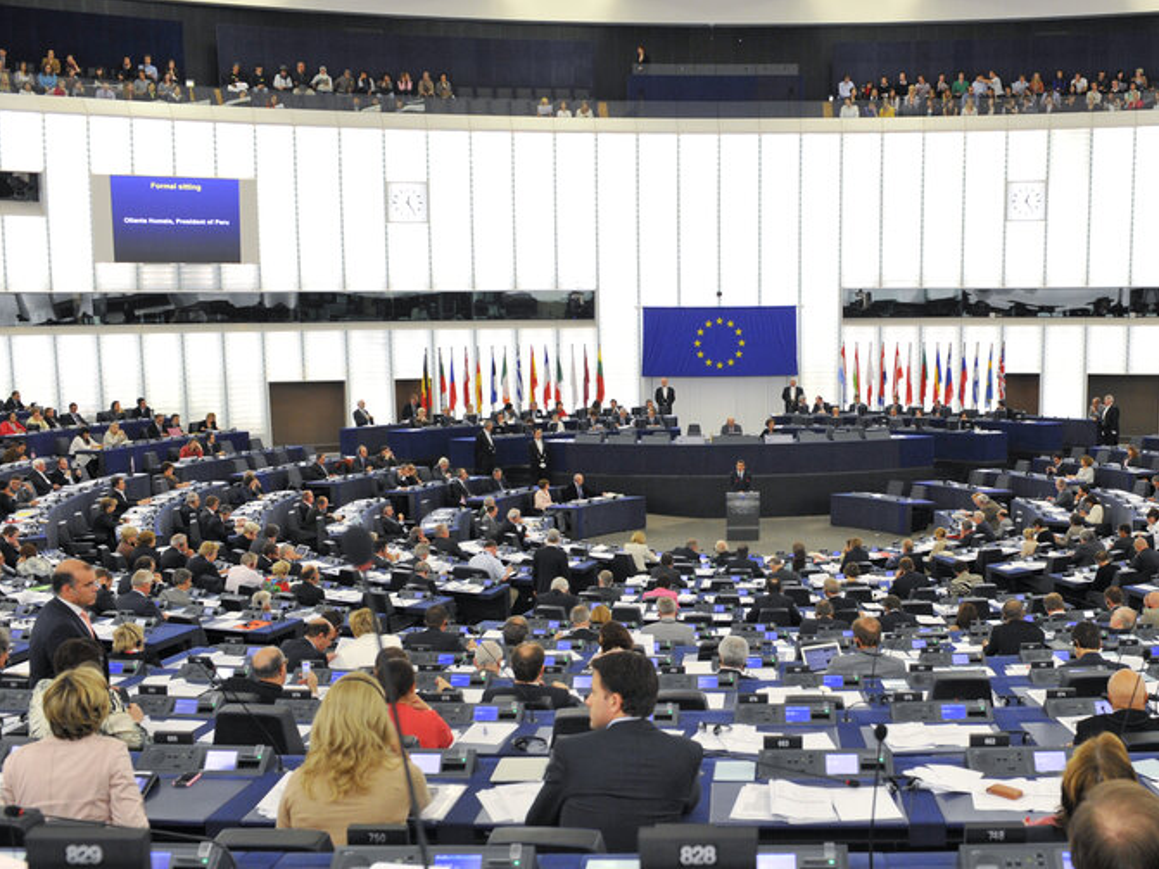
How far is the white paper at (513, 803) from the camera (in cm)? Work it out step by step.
Edge pixels: (475, 795), (538, 793)
True size ≈ 30.3 cm
Apparent size = √((538 - 475)² + (795 - 793)²) = 63 px
Focal length ≈ 1220 px
Depth = focal length × true size / apparent size = 1220 × 30.3 / 63 = 586.8 cm
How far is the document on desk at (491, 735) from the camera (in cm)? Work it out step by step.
Edge pixels: (455, 732), (514, 732)
True size ≈ 34.4 cm
Apparent size = 514 - 455 = 59 px
Depth = focal length × true size / apparent size = 1220 × 34.4 / 59 = 711.3 cm
